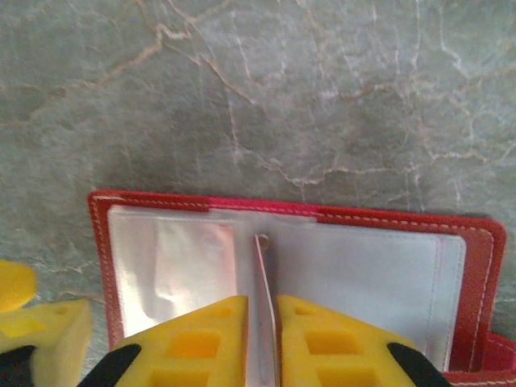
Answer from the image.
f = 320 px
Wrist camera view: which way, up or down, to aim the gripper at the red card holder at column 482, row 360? down
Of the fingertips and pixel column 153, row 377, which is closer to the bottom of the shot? pixel column 153, row 377
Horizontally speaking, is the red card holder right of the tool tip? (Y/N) Y
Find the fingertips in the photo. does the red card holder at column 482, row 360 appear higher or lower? lower
